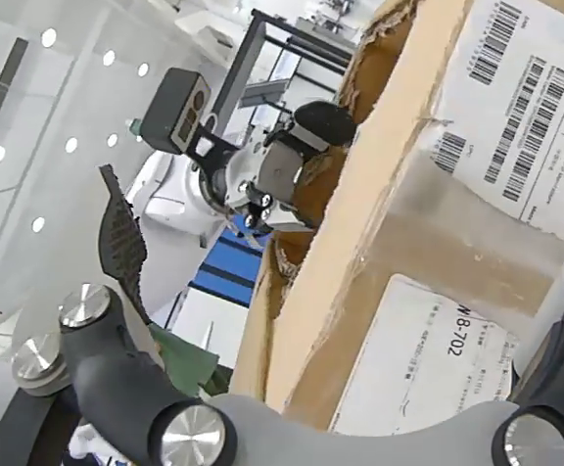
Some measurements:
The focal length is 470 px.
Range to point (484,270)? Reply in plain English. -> In camera coordinates, point (484,270) has a depth of 17.6 cm.
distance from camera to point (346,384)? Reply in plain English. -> Point (346,384) has a depth from the camera of 18.9 cm.
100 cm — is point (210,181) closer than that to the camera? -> yes
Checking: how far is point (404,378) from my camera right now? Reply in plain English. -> Relative to the camera, point (404,378) sits at a depth of 18.8 cm.
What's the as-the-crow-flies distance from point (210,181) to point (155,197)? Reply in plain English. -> A string stretched from point (210,181) to point (155,197) would measure 11.7 cm.
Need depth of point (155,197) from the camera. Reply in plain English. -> Measured from the camera, point (155,197) is 57.4 cm away.
